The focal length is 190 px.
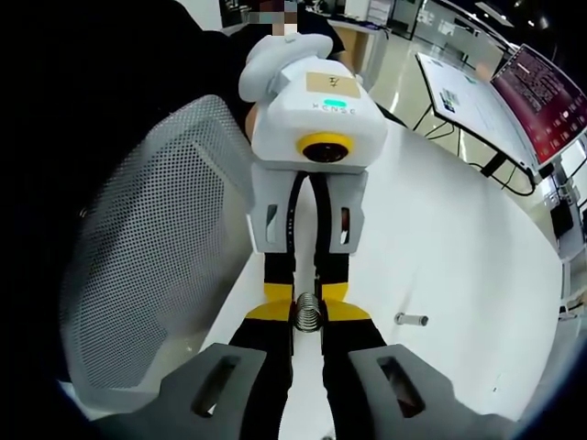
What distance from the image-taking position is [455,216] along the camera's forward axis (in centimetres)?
26.7

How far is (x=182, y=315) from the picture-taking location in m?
0.196

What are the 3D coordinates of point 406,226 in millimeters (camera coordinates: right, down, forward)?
(156, 16, 258)

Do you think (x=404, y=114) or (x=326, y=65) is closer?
(x=326, y=65)

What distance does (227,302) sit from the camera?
0.214 meters

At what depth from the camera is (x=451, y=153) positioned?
334mm

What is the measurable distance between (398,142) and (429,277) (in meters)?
0.259

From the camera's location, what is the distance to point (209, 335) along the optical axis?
0.631 ft

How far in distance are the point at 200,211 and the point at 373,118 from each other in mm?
195

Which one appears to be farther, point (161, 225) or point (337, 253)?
point (161, 225)

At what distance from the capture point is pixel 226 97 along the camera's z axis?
0.154 metres

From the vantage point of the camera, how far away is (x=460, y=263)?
0.757ft

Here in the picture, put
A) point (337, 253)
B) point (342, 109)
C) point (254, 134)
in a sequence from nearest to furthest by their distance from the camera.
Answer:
point (342, 109)
point (254, 134)
point (337, 253)

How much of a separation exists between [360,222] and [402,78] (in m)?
2.822

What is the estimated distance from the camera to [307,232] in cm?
25.4

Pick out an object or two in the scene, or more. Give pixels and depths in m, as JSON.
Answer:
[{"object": "spring", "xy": [307, 314], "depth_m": 0.103}]

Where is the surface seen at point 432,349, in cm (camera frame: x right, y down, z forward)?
(18.5, 18.9, 17.7)

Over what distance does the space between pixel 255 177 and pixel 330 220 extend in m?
0.060
